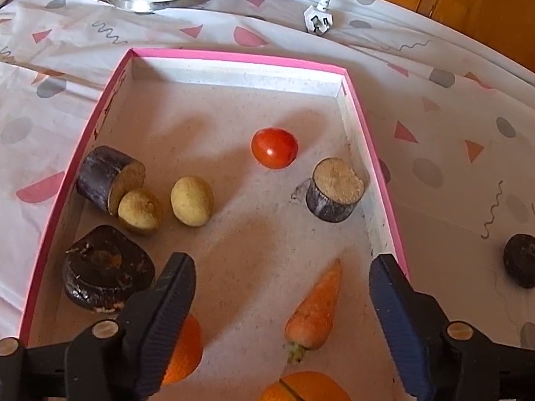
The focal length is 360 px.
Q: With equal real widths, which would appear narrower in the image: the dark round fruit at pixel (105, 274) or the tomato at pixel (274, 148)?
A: the tomato
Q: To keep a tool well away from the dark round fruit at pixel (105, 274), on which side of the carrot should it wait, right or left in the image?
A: right
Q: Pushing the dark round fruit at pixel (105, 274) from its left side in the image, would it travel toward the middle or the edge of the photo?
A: the middle
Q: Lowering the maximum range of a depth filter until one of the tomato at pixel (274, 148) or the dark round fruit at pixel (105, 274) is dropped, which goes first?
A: the tomato
